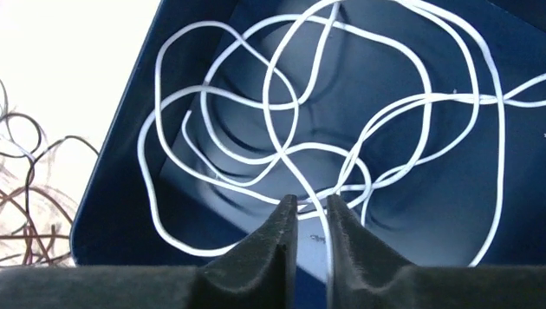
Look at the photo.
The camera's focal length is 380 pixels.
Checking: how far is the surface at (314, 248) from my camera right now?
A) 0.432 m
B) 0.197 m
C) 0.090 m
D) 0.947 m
B) 0.197 m
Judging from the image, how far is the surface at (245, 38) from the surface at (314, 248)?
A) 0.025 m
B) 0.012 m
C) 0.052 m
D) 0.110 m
D) 0.110 m
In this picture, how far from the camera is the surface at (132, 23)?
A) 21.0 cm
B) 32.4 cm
A) 21.0 cm
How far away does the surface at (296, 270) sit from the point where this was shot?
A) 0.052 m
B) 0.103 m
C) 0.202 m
C) 0.202 m
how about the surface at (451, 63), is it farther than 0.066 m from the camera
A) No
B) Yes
B) Yes
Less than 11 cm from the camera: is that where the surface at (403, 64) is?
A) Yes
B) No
B) No
